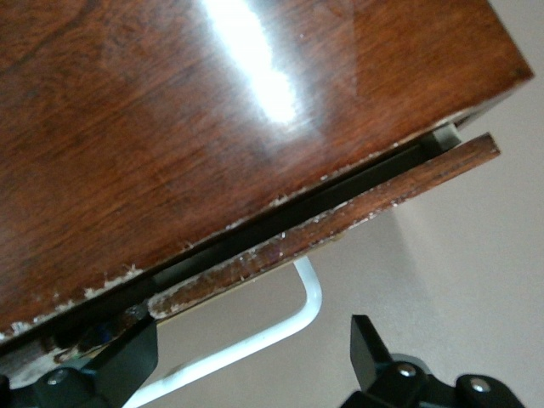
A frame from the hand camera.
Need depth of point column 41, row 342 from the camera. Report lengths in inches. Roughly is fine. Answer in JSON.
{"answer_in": 5}

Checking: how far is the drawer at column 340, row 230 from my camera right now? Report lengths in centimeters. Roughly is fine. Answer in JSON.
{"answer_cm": 11}

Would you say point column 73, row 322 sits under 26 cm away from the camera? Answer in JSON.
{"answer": true}

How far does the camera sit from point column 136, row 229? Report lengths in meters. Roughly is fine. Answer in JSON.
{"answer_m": 0.11}

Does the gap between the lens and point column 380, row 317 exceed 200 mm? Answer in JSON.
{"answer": true}

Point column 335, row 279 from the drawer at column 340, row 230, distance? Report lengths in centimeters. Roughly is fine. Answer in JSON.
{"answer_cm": 20}

